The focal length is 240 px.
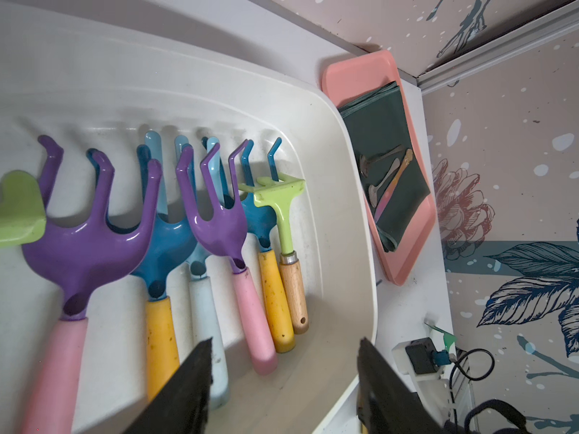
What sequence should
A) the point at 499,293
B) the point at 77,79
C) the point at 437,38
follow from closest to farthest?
the point at 77,79 < the point at 437,38 < the point at 499,293

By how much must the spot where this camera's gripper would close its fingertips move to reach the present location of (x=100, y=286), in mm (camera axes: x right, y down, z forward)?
(-124, -5, 64)

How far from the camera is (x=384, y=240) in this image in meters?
0.426

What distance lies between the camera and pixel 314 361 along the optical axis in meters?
0.265

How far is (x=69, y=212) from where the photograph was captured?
16.6 cm

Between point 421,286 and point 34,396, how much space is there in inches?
23.64

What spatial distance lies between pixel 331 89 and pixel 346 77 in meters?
0.056

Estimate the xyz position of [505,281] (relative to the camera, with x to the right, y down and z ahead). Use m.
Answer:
(0.549, 0.152, 0.633)

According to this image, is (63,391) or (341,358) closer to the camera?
(63,391)

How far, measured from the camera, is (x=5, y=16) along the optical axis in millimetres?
101

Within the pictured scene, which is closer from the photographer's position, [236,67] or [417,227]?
[236,67]

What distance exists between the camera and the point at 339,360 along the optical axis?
26.0 centimetres

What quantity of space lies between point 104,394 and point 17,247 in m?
0.111

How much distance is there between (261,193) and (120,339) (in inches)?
6.10

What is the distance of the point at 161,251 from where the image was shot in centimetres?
19.4

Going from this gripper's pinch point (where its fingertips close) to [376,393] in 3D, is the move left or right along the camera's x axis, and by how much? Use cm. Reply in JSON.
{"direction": "right", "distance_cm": 2.9}

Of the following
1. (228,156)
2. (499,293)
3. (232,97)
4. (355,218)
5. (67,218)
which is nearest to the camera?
(67,218)

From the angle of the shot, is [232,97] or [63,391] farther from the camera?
[232,97]

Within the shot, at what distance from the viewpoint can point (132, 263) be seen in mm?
173

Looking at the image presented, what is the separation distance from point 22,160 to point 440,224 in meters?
0.839

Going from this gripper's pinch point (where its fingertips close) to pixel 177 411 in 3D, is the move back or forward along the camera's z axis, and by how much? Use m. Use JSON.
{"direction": "back", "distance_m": 0.031}

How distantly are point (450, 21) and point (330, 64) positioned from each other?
0.338m

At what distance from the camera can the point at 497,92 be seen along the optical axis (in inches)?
23.15

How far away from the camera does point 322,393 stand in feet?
0.755

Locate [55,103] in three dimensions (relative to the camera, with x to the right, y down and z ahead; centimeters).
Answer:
(-14.5, -6.6, 14.6)

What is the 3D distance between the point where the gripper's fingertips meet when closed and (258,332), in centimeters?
15.0

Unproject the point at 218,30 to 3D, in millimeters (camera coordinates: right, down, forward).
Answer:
(-77, -188, 256)
